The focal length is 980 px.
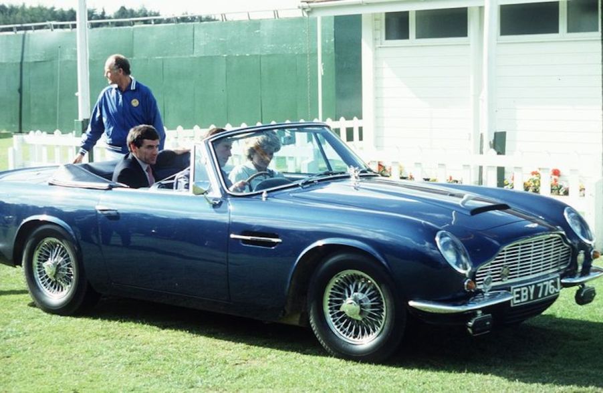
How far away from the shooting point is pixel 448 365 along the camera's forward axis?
591cm

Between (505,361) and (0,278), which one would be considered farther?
(0,278)

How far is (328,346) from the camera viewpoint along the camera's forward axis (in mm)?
6047

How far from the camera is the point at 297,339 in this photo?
6.71m

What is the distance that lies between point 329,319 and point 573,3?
30.4 feet

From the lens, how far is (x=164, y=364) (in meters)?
6.06

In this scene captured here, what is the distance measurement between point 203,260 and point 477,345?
1.89 meters

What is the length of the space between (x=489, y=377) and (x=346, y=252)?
111 centimetres

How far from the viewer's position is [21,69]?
94.2 ft

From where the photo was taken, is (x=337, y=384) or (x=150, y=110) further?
(x=150, y=110)

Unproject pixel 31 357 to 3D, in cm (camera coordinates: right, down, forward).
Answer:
(-173, 104, 628)

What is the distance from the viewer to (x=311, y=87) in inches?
867

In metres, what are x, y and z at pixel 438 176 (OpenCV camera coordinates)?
(1.59, -0.24, 11.40)

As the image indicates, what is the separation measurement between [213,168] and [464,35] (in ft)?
30.1

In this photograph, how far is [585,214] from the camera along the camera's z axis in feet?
32.4

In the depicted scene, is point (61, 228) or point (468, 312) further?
point (61, 228)

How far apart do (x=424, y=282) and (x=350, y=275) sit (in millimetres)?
525

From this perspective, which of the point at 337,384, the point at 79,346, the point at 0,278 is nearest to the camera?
the point at 337,384

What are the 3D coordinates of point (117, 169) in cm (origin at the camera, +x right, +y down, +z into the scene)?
(-143, -21, 758)

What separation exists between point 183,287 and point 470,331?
6.82 feet

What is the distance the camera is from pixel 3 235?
25.1 feet

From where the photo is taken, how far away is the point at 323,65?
21.4m

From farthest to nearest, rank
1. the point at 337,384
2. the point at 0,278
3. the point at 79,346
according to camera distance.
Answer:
the point at 0,278
the point at 79,346
the point at 337,384
